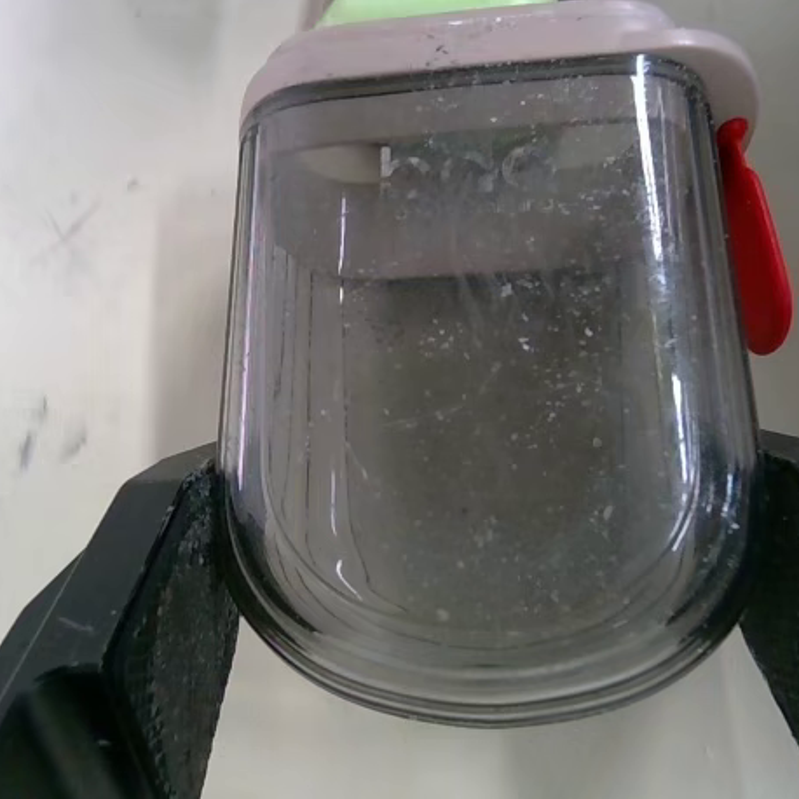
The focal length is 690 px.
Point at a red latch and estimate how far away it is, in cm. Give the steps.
Pixel: (754, 259)
Endpoints: (736, 118), (774, 351)
Span in the image = √((774 - 736)² + (351 - 118)²) = 236 px
True span ≈ 3.1 cm
Depth = focal length · true span / span in the image = 690 · 3.1 / 236 = 9.1 cm
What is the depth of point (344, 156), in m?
0.088
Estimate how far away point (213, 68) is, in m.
0.155
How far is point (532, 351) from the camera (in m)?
0.080
